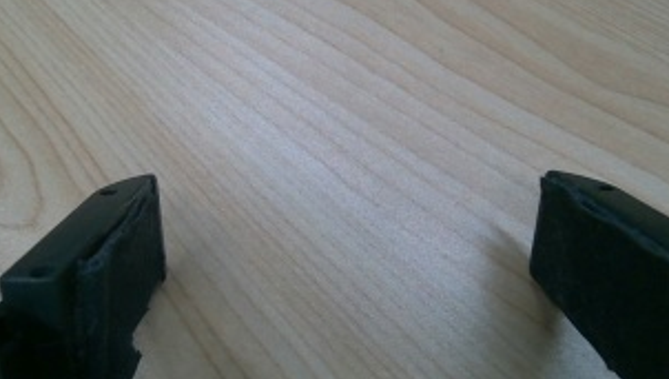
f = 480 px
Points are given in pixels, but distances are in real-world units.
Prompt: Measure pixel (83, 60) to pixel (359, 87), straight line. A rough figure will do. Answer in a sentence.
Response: The distance is about 75 mm.

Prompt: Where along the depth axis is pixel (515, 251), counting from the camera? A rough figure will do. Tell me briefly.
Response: About 107 mm from the camera.

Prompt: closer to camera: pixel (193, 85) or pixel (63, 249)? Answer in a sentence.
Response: That's pixel (63, 249).

